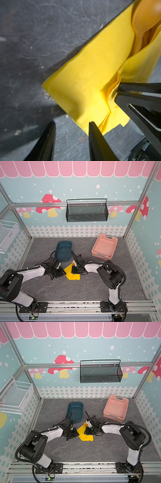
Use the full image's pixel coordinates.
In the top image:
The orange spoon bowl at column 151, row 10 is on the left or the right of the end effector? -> right
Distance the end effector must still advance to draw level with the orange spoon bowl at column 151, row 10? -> Roughly 60 mm ahead of the tips.
